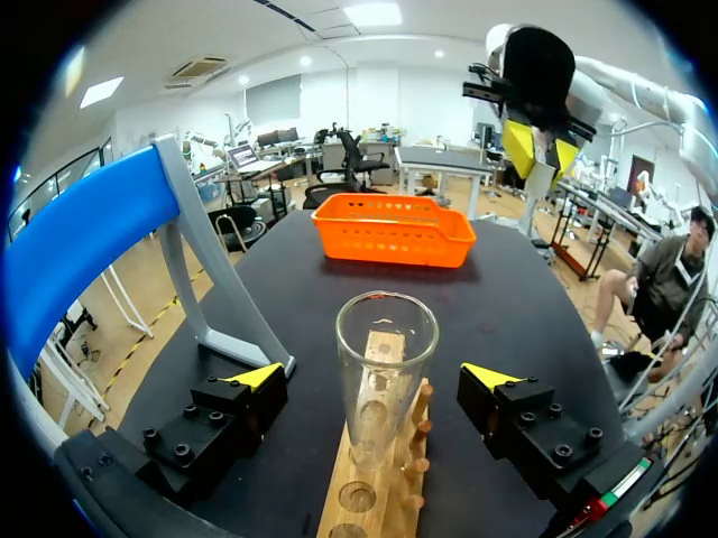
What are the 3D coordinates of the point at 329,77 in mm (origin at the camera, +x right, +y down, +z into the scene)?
(-886, -4336, 3660)

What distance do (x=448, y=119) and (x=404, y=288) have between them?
5.143 metres

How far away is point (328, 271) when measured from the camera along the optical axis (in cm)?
42.2

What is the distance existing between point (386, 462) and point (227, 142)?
3537 millimetres

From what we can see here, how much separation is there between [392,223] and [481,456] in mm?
348

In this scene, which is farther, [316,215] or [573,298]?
[573,298]

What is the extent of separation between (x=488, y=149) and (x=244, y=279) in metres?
4.870

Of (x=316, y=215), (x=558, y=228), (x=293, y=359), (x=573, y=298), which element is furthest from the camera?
(x=558, y=228)

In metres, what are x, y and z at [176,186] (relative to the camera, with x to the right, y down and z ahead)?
(-0.152, -0.074, 0.129)

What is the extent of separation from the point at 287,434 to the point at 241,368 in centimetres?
11.0

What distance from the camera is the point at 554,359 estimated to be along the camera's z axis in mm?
250

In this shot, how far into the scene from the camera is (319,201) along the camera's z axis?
1484 millimetres

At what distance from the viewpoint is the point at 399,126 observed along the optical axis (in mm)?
4148

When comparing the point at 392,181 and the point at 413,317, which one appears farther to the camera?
the point at 392,181

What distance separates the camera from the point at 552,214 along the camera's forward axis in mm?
3106

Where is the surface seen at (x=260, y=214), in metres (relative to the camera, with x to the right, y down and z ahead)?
(-1.163, -0.697, 2.269)

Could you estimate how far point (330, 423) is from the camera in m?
0.209

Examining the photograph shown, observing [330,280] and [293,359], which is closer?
[293,359]

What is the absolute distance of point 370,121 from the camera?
13.497ft

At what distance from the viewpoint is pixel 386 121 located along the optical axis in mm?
4084

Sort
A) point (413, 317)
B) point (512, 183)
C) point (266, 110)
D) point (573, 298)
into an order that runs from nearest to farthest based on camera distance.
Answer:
point (413, 317) → point (573, 298) → point (512, 183) → point (266, 110)

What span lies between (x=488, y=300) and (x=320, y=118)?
17.952 ft

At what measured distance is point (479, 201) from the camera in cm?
323.3
